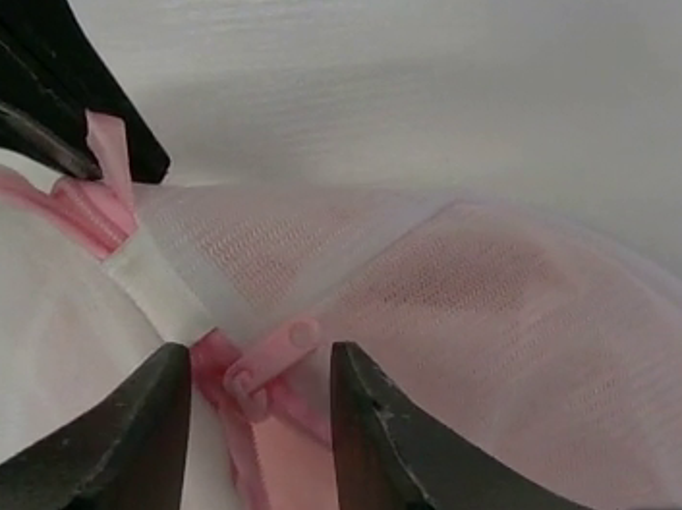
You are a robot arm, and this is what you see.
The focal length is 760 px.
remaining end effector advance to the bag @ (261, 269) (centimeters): 1.6
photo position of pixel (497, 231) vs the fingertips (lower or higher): higher
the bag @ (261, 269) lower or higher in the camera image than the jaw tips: higher
